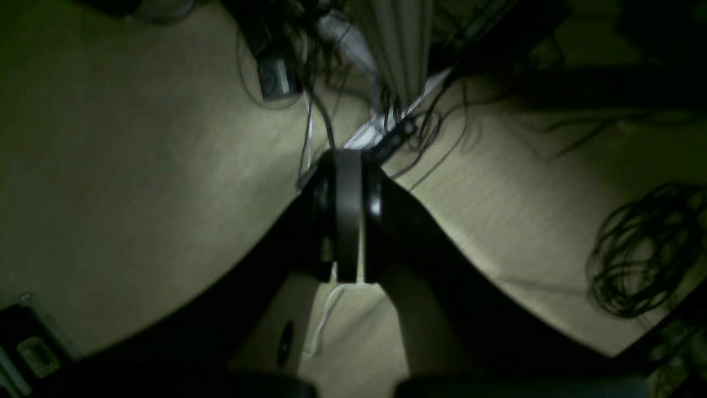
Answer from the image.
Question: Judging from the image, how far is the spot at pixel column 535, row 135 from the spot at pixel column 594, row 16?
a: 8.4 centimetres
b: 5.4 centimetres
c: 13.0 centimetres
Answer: c

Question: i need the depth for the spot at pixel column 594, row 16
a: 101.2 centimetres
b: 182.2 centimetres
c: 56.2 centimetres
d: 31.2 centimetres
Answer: d

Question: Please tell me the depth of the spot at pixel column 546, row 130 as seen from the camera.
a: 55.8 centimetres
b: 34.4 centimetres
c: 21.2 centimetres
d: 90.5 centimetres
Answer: b

